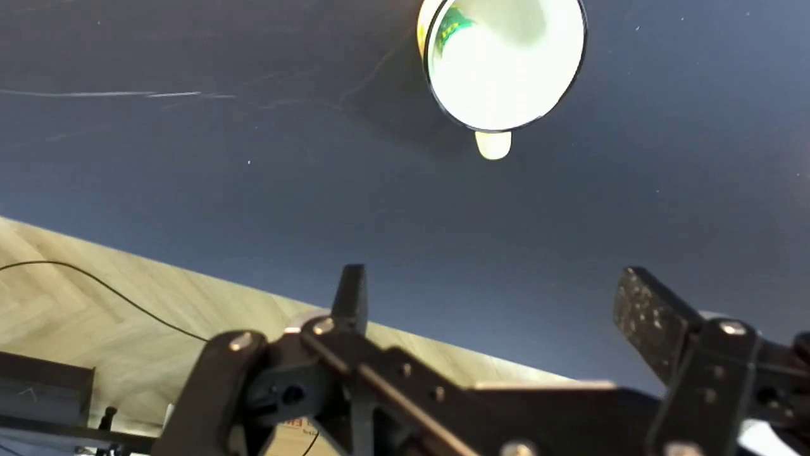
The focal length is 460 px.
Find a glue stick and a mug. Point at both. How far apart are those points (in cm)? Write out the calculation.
Glue stick: at (454, 27), depth ≈ 26.3 cm
Mug: at (494, 144), depth ≈ 31.2 cm
Gap across the image ≈ 6.5 cm
Depth gap = 31.2 - 26.3 = 4.9 cm
Total distance = √(gap across the image² + depth gap²) = √(6.5² + 4.9²) = 8.1 cm
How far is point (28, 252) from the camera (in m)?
1.240
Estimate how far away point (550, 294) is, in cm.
49.4
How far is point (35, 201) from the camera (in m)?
0.385
